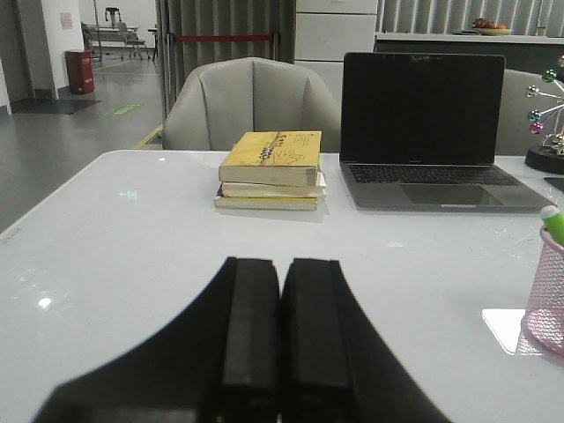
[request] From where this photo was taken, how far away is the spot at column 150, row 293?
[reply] 17.6in
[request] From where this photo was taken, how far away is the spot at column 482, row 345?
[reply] 15.2in
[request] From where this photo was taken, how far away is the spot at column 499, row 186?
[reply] 28.7in
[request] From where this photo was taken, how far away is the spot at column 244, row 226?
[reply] 23.3in
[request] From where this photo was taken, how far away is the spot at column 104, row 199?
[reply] 26.3in
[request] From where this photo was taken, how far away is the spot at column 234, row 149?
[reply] 28.3in
